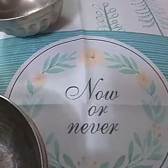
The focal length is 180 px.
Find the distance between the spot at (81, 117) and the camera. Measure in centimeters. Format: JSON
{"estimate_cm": 18.4}
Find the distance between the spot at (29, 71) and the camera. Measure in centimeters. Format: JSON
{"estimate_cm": 21.2}
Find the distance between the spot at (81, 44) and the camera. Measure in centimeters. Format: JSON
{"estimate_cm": 23.2}
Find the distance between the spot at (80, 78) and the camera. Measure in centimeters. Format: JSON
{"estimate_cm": 20.7}
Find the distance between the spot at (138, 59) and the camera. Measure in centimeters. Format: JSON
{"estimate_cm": 22.3}
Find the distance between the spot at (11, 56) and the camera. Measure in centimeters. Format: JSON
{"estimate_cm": 22.6}
